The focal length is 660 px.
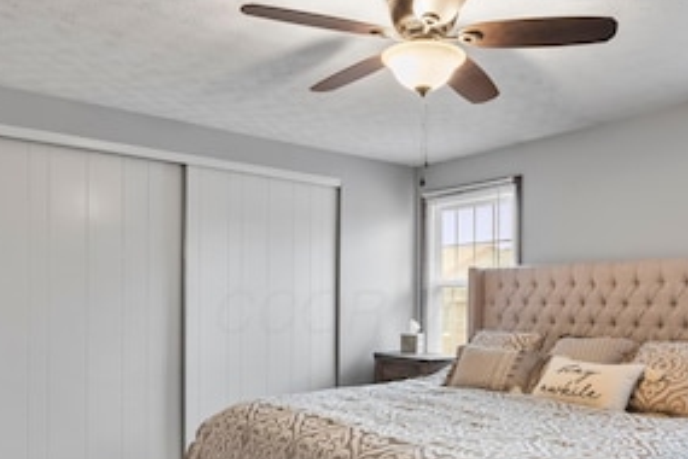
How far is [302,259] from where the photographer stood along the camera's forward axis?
16.3 feet

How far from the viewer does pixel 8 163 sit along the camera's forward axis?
385 cm

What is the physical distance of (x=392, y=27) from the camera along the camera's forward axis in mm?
2602

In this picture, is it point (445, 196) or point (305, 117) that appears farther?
point (445, 196)

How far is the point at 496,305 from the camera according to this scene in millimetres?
4556

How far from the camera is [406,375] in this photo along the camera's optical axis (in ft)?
15.5

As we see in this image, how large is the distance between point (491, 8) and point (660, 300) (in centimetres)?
195

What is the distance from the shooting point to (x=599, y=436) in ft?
7.53

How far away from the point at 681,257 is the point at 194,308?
10.0 ft

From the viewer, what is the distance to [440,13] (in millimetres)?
2114

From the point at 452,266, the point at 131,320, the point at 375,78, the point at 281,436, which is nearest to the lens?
the point at 281,436

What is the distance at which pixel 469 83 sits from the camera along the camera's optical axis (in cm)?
266

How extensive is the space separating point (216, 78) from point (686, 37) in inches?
89.2

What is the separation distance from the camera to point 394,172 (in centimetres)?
554

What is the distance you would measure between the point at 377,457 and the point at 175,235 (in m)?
2.67

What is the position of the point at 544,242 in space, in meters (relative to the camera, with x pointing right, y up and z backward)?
(1.40, -0.11, -4.52)

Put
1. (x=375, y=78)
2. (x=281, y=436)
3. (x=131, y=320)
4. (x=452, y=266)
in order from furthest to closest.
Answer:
(x=452, y=266)
(x=131, y=320)
(x=375, y=78)
(x=281, y=436)

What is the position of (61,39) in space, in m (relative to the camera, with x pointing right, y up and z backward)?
(-1.27, 0.83, -3.17)

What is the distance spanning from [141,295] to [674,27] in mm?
3292

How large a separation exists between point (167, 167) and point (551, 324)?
105 inches

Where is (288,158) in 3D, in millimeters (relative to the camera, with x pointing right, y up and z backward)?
(-392, 492, -4927)

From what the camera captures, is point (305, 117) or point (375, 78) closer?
point (375, 78)

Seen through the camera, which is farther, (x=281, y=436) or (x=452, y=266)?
(x=452, y=266)
